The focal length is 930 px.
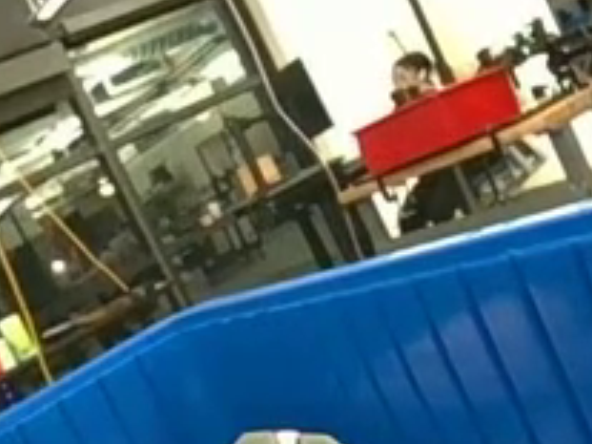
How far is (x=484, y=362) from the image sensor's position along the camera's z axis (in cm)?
41.9

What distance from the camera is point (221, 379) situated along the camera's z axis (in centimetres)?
63.3

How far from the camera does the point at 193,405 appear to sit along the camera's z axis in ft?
2.135

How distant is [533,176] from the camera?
3.741 metres

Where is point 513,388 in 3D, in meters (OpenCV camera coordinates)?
(0.094, 0.072, 0.409)

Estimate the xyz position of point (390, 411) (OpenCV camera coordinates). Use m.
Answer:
(0.048, 0.099, 0.487)

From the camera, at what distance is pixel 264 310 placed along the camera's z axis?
0.561 m

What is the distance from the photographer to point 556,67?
3653 mm

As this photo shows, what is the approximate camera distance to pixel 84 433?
2.013 feet

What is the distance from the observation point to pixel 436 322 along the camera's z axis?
43.7 cm

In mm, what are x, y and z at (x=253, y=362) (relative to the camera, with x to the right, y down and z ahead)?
(-28, 90, 593)

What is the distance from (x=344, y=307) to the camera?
0.493m
